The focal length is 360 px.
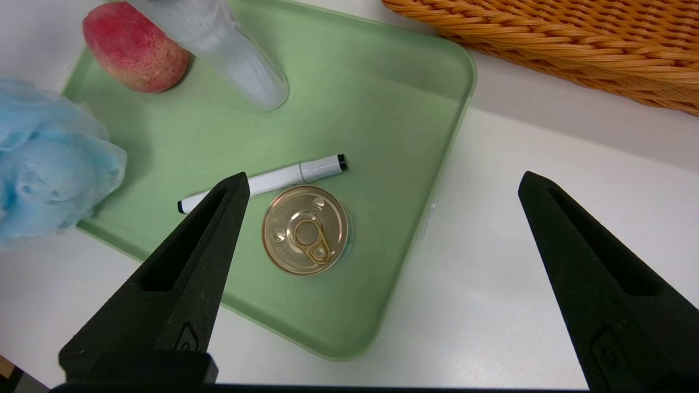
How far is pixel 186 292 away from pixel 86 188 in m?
0.236

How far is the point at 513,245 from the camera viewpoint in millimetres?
263

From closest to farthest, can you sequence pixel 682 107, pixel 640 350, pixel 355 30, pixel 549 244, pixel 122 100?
pixel 640 350 → pixel 549 244 → pixel 682 107 → pixel 355 30 → pixel 122 100

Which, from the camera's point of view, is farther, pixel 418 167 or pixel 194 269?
pixel 418 167

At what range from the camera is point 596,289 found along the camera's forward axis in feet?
0.248

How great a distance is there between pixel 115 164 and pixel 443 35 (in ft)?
0.913

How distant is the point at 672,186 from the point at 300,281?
283 mm

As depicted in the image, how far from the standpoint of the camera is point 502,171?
27.4 centimetres

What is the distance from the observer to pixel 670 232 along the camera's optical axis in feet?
0.804

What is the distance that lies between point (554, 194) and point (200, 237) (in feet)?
0.314

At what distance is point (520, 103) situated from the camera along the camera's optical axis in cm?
28.0

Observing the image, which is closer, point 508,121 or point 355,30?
point 508,121

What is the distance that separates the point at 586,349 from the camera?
79 millimetres

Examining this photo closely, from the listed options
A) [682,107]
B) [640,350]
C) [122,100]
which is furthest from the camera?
[122,100]

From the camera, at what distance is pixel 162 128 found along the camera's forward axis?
0.339m

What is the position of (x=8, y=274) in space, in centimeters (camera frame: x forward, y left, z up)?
(34.9, 34.1, -7.5)

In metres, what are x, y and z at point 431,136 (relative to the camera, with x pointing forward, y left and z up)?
(0.288, -0.064, 0.050)

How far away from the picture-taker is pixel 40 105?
9.61 inches

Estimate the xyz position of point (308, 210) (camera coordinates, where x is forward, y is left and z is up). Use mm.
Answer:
(261, 32, -9)

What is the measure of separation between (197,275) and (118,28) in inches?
11.69

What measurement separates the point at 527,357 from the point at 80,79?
0.488 metres

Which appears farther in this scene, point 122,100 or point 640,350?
point 122,100

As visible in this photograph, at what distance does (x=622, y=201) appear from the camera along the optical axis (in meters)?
0.254
